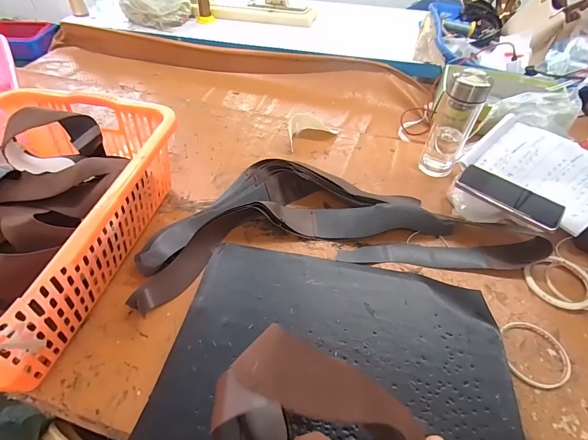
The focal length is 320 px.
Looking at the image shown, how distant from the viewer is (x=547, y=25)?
3.400 feet

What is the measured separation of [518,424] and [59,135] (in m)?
0.829

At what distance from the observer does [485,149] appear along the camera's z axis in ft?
2.144

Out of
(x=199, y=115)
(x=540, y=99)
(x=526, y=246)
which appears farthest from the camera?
(x=199, y=115)

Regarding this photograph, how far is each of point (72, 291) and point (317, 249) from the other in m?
0.337

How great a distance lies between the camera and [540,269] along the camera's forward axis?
51.9 cm

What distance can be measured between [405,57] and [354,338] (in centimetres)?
81.7

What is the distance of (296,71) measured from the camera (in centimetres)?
95.0

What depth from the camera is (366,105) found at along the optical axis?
88.9 cm

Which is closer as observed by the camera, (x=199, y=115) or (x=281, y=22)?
(x=199, y=115)

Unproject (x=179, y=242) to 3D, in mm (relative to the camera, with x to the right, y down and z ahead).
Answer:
(-181, 35, 512)

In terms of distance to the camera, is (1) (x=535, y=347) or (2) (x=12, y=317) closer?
(2) (x=12, y=317)

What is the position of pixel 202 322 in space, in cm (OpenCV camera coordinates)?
(-12.2, 13.6, 42.9)

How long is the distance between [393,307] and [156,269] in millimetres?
346

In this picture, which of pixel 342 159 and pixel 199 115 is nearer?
pixel 342 159

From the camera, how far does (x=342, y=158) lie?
0.702 m

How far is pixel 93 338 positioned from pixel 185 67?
83.1 cm

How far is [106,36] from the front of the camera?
103.4 cm

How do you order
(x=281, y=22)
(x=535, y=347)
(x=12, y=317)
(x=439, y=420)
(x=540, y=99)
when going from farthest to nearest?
(x=281, y=22) → (x=540, y=99) → (x=535, y=347) → (x=439, y=420) → (x=12, y=317)

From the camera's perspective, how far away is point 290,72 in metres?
0.954

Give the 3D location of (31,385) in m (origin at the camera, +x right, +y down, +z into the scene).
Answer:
(-0.302, 0.190, 0.373)

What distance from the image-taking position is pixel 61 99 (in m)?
0.551

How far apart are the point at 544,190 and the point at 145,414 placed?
28.03 inches
